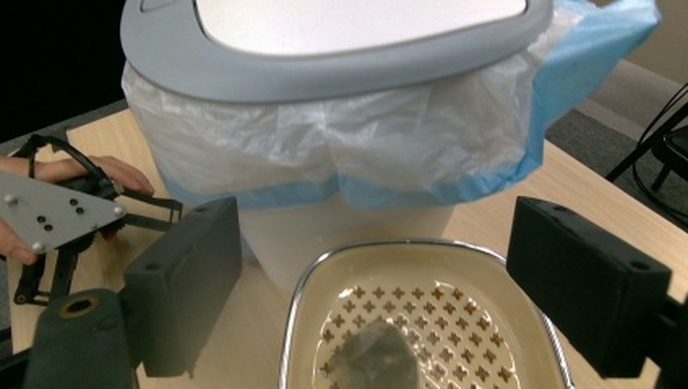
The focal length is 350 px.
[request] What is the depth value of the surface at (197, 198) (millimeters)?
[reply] 186 mm
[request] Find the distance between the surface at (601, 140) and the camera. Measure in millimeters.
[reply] 1401 mm
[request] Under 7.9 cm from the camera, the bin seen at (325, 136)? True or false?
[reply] false
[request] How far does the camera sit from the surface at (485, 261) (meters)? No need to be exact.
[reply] 0.22 m
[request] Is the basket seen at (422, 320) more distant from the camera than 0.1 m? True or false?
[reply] true
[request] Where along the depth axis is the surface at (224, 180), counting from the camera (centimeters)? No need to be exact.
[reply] 16 cm
